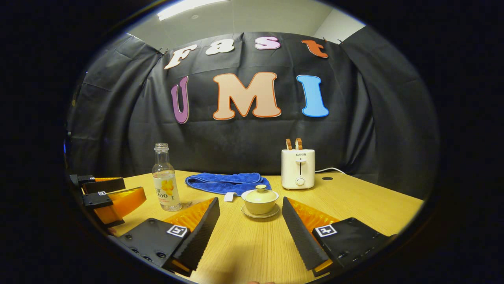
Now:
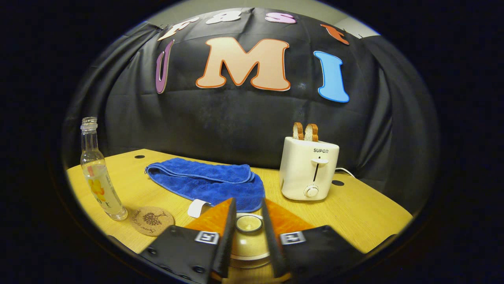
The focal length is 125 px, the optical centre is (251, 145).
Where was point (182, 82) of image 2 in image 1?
[200, 114]
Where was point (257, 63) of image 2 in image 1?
[255, 96]
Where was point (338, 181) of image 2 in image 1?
[328, 177]
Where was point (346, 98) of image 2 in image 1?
[326, 112]
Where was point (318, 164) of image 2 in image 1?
[300, 163]
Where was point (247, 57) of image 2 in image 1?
[247, 92]
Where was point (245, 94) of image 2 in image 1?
[250, 122]
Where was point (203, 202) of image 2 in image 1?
[232, 193]
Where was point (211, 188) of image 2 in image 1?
[235, 187]
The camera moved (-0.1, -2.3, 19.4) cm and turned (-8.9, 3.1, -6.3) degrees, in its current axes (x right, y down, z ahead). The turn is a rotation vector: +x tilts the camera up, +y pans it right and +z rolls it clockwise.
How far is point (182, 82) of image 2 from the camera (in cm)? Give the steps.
Same point in image 1: (200, 114)
Lens distortion: too large to triangulate
Depth by eye ≈ 44.7 cm
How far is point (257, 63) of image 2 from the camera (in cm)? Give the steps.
Same point in image 1: (255, 96)
Lens distortion: too large to triangulate
Depth by eye ≈ 41.8 cm
